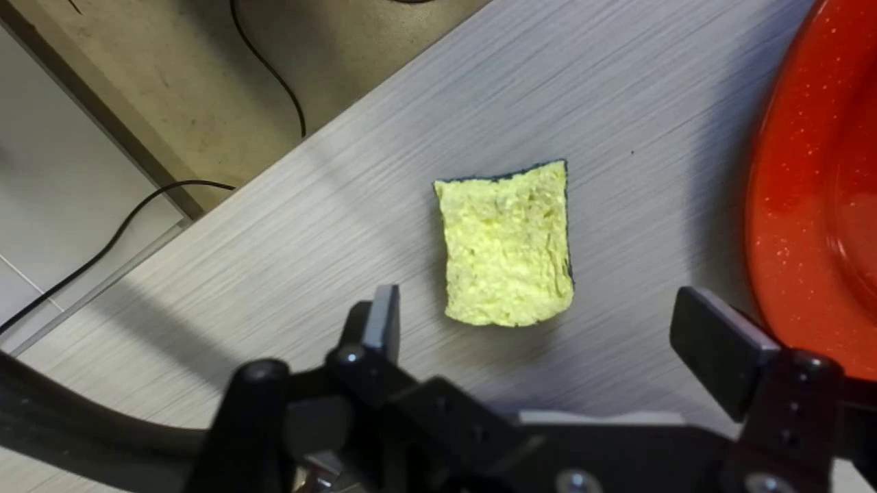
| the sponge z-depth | 20 centimeters |
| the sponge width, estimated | 5 centimeters |
